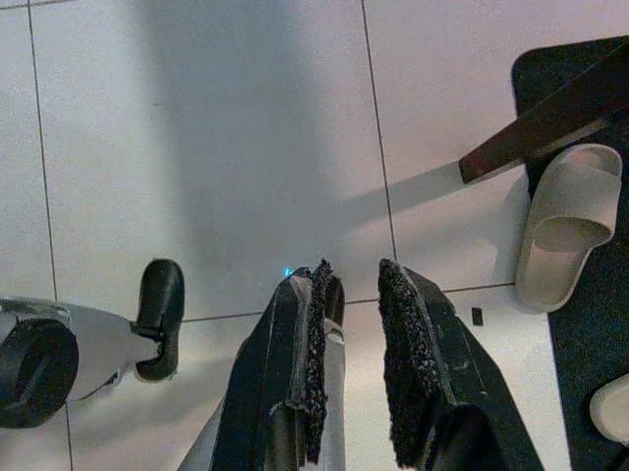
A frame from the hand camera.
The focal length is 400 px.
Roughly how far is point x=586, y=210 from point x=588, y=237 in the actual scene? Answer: 5.4 centimeters
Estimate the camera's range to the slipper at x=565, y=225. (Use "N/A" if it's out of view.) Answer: 58.3 centimeters
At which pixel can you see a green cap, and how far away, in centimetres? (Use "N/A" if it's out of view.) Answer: N/A
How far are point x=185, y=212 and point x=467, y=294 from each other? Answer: 48.0 centimeters
